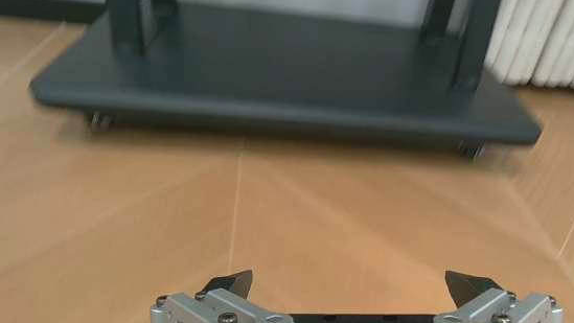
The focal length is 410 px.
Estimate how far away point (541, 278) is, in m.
0.444
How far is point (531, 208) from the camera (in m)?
0.543
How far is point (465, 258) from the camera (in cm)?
45.3
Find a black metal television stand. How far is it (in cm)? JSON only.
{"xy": [161, 61], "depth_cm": 54.7}
